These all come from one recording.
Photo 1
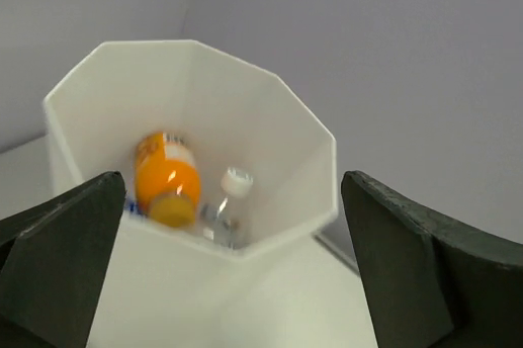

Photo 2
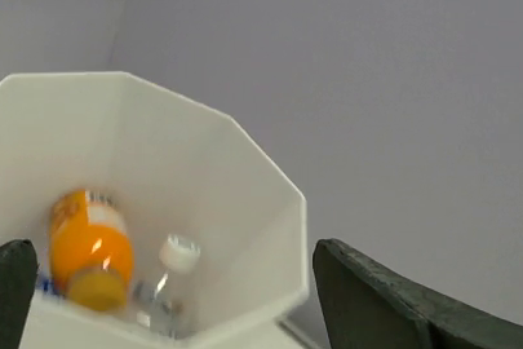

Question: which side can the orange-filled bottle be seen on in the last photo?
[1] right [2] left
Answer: 2

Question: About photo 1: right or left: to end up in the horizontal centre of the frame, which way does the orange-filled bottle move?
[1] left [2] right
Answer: 2

